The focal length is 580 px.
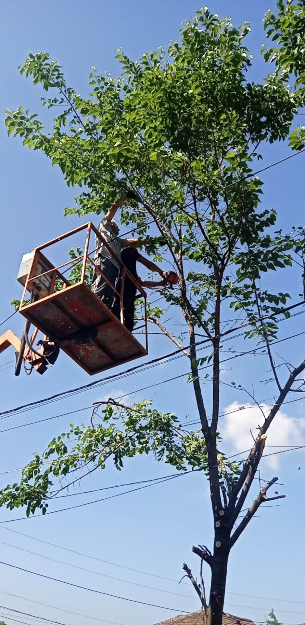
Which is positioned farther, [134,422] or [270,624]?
[270,624]

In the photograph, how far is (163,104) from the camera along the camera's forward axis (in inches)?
353

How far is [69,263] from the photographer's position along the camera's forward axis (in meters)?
7.95

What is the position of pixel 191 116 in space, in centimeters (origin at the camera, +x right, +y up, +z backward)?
(60, 304, -901)

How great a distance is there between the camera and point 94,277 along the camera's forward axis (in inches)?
342

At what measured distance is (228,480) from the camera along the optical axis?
8594 millimetres

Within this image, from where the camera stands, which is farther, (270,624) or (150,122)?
(270,624)

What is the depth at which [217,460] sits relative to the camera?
8.88m

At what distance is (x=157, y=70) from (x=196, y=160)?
1695 mm

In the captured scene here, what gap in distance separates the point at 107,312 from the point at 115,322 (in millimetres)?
231

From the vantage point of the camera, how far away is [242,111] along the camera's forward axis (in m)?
9.32

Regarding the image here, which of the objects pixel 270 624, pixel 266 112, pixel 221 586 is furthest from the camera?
pixel 270 624

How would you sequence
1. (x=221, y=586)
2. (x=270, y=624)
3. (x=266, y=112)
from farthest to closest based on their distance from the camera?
1. (x=270, y=624)
2. (x=266, y=112)
3. (x=221, y=586)

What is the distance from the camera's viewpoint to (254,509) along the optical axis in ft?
26.9

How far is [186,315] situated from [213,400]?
1.84 meters

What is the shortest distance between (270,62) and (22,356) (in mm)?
5772

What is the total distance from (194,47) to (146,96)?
3.56 ft

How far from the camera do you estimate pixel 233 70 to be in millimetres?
8922

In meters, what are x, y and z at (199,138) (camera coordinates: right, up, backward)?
(0.74, 2.71, -9.09)

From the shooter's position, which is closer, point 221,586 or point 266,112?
point 221,586

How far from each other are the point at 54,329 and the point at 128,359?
1241mm

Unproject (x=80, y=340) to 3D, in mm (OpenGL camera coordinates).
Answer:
(-1030, -397, -8305)

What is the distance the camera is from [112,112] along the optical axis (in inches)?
385
